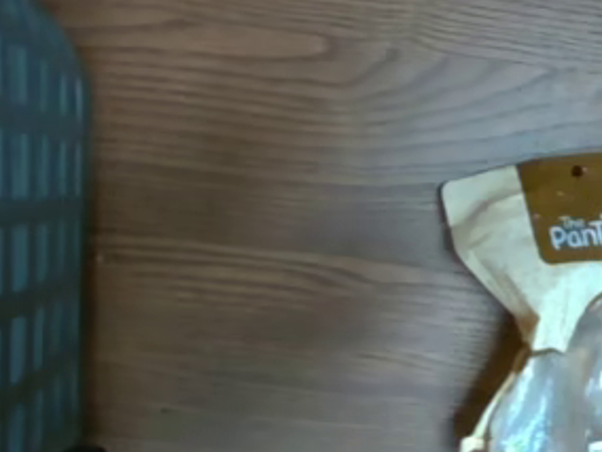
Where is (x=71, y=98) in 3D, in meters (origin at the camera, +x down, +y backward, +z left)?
(-0.061, -0.365, 0.108)

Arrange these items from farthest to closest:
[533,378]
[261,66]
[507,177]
[261,66] → [507,177] → [533,378]

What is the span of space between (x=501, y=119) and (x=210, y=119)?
0.543 feet

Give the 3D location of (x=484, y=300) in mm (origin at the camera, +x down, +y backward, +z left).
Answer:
(44, -396, -108)

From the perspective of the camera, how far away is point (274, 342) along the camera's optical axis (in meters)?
0.41

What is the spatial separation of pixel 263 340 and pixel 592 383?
0.19 meters

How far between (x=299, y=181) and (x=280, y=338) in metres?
0.09

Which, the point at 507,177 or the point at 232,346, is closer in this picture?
the point at 507,177

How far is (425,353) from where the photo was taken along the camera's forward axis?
0.40 m

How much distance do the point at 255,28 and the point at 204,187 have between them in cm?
9.4

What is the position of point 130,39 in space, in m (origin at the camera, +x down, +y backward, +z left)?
(-0.103, -0.412, 0.091)

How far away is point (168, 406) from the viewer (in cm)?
41.9

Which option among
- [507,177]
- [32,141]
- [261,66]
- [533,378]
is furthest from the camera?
[261,66]

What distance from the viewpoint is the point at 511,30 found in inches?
15.27

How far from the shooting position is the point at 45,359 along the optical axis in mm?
332

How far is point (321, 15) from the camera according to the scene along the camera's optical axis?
400 millimetres

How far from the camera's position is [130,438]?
1.386 feet

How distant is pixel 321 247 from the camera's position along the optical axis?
0.41 m

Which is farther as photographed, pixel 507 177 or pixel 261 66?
pixel 261 66

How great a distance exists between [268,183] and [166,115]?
6.7 cm

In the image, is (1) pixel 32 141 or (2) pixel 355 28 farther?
(2) pixel 355 28

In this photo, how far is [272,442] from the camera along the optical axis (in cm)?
41.3
